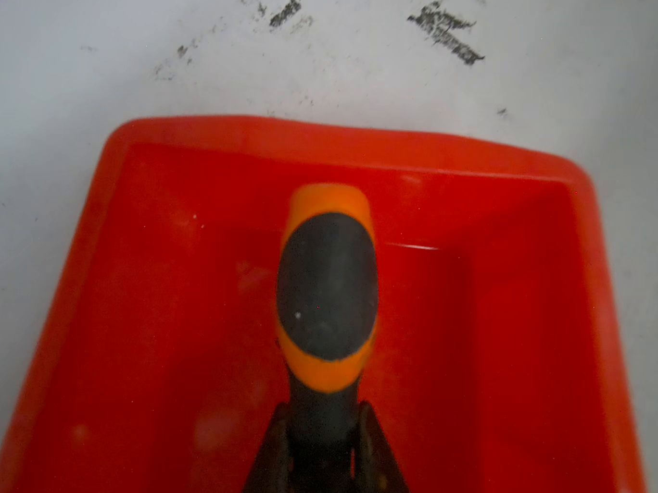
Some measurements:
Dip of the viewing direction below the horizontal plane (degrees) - 73°
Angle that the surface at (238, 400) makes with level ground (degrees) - 2°
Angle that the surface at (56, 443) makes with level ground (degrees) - 84°
